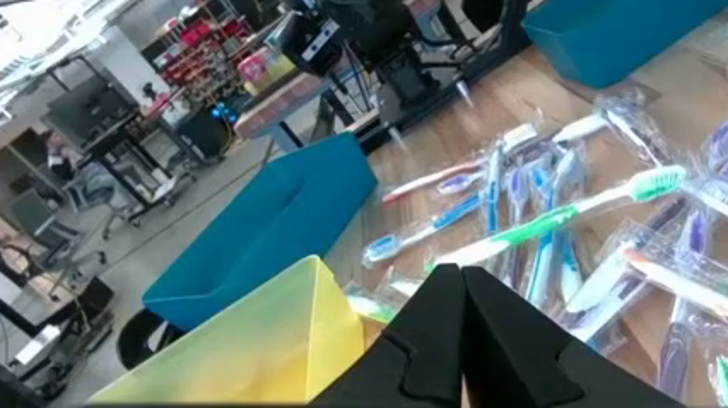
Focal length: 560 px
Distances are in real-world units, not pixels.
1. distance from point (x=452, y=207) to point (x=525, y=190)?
The direct distance between point (x=452, y=207) and point (x=525, y=190) works out to 0.083 m.
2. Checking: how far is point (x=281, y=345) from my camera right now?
The camera is separated from point (x=281, y=345) by 0.486 m.
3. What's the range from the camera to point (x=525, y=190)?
The z-distance from the camera to point (x=525, y=190) is 0.451 m.
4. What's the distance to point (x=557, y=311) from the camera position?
The camera depth at point (x=557, y=311) is 0.315 m.
